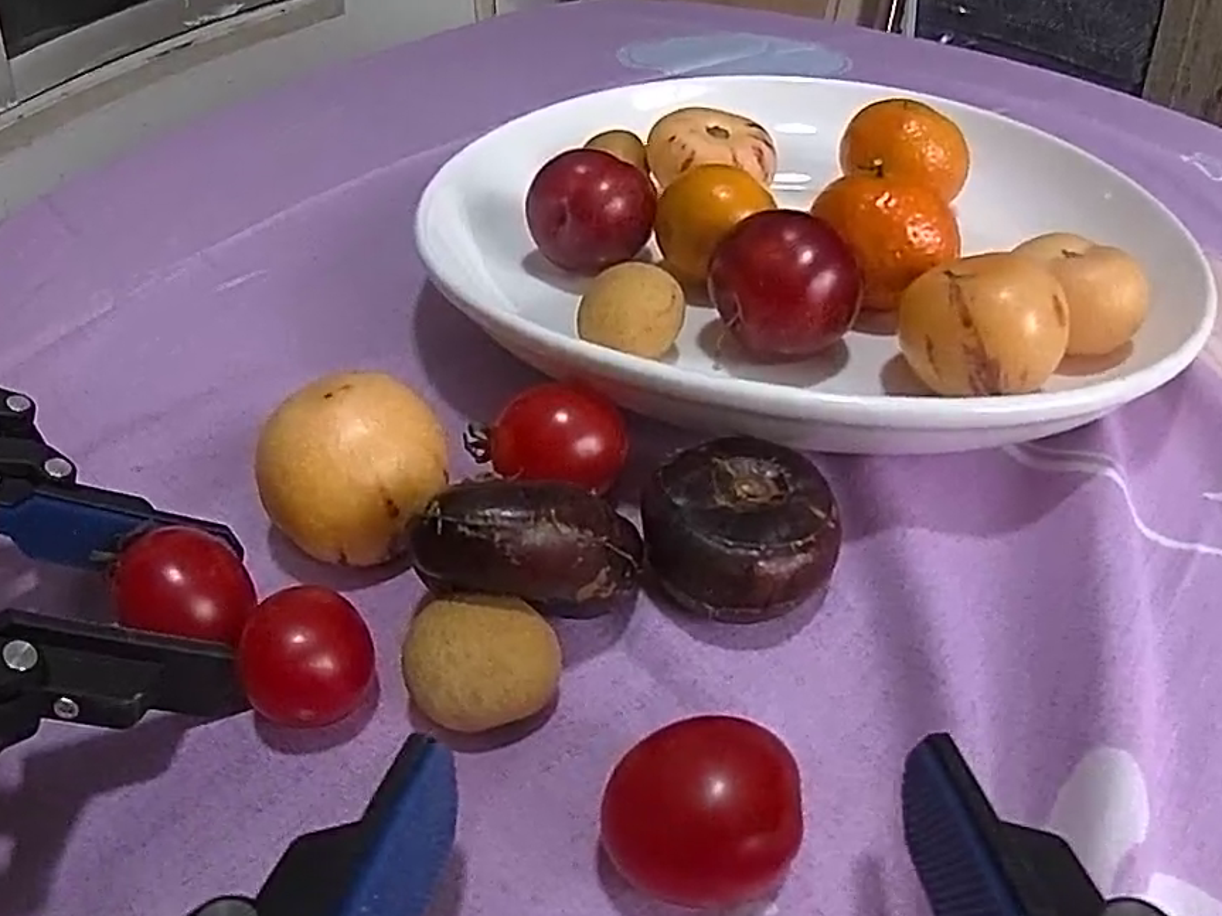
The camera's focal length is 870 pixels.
- How wide is the lone tomato at (701, 810), so I know how far to open the claw (millimetres)?
- 31mm
- How far does the lone tomato at (701, 810) lie from the point of view of this shot (millimetres)?
- 123mm
